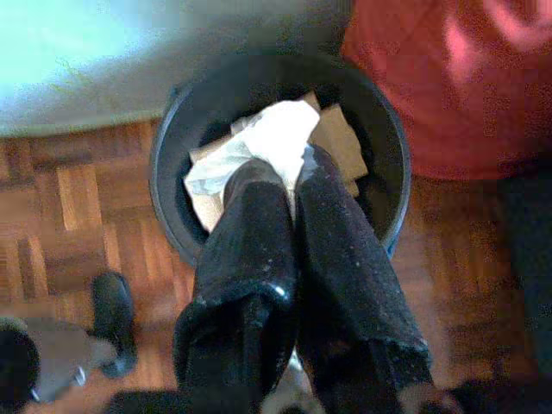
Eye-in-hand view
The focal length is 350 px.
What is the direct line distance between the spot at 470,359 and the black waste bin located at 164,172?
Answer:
0.648 meters.
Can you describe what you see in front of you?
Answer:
My dark gripper fingers reach down over a black bin holding crumpled white material and tan pieces, on a parquet floor with a red item and a pale surface nearby.
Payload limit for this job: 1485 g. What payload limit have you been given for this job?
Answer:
1485 g
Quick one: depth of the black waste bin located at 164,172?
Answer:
0.416 meters.
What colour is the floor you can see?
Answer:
The floor is reddish brown.
